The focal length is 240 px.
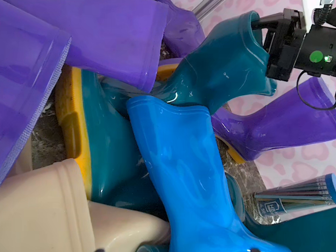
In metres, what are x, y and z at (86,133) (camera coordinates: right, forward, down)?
(-0.103, 0.308, 0.010)

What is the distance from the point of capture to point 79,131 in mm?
306

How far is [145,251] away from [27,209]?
0.436 feet

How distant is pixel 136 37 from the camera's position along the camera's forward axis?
33.1 cm

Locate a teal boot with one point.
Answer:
(220,67)

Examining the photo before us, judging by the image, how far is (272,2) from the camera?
68.0 cm

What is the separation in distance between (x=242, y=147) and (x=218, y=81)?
0.882 ft

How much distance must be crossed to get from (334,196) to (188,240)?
447mm

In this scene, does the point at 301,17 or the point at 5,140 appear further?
the point at 301,17

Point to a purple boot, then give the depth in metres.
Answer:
[100,22], 0.314 metres

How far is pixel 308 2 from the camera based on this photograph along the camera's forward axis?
285 mm

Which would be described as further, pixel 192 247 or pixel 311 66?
pixel 311 66

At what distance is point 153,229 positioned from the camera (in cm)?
28.3

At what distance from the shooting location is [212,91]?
403mm

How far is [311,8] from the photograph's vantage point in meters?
0.289

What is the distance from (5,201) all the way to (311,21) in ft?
1.216

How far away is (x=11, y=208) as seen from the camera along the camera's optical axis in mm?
191

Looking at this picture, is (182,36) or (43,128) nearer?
(43,128)

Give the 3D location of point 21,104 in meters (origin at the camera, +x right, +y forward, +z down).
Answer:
(-0.139, 0.233, -0.019)
